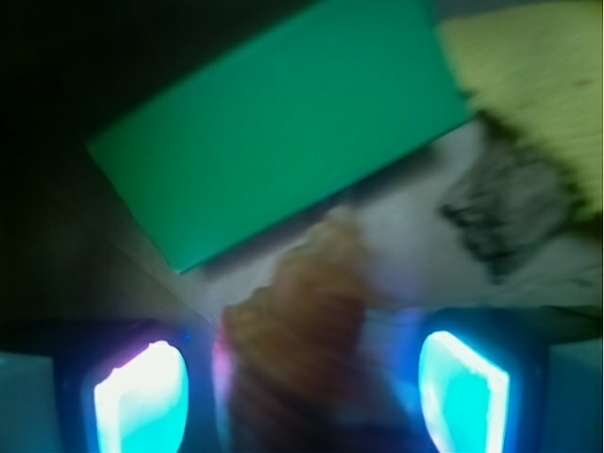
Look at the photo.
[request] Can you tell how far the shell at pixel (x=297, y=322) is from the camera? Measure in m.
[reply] 0.068m from the camera.
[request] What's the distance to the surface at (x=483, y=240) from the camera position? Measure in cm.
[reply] It's roughly 6.1cm from the lens.
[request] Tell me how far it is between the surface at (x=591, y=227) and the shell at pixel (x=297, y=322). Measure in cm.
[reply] Best guess: 6.8cm.
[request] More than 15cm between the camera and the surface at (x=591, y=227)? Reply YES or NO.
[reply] NO
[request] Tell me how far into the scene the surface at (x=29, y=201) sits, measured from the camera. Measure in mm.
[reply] Its depth is about 77mm.
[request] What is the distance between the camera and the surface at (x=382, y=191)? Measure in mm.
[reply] It's about 68mm away.
